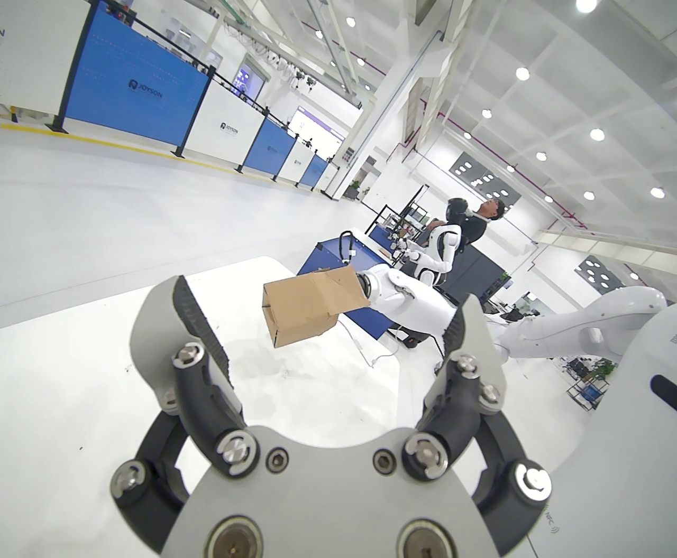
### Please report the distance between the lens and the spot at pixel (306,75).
18.8 feet

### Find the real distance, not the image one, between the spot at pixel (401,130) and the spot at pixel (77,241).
23.5 feet

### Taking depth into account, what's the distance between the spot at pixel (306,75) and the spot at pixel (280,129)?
7.6 feet

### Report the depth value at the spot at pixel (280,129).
15.3 feet

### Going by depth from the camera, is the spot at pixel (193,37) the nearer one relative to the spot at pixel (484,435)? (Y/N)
N

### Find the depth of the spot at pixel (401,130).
21.1 feet

